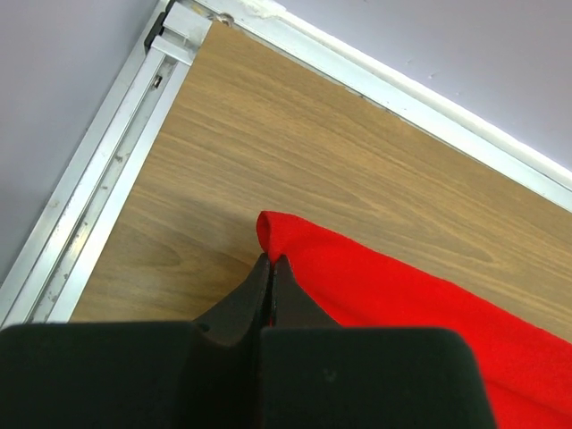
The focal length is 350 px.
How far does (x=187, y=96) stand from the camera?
22.1 centimetres

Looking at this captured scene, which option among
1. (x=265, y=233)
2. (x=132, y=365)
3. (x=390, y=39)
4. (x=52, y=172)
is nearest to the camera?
(x=132, y=365)

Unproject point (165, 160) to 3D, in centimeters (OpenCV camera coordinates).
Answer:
(-7.4, -3.5, 21.2)

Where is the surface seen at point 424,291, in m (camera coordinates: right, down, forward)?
(0.082, 0.044, 0.208)

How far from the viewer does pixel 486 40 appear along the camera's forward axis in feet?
0.75

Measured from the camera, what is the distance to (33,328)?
0.03 m

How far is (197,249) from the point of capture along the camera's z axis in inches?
8.32

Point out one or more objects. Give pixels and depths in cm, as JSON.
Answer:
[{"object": "metal rail", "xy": [98, 206], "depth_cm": 22.1}]

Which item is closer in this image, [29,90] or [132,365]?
[132,365]

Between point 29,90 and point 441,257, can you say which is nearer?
point 29,90

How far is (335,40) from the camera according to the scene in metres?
0.27

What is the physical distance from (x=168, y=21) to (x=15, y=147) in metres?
0.13

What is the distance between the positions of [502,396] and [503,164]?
18.2cm

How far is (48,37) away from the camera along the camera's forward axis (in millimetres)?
161

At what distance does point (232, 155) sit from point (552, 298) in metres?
0.29

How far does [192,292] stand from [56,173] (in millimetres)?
114

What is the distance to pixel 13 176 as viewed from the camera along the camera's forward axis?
17.9cm

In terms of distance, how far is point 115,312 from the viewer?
194mm
